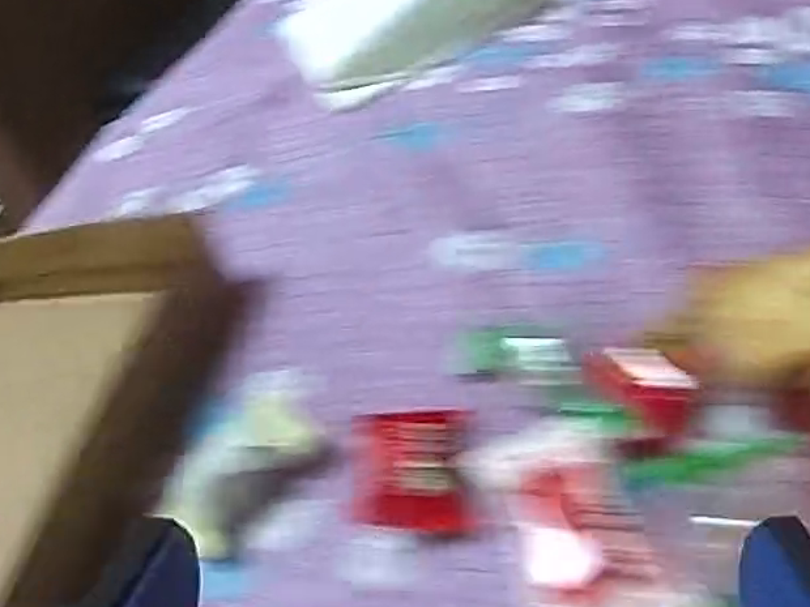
> the small red packet at x=408, y=451, width
Give it in cm.
2.8 cm
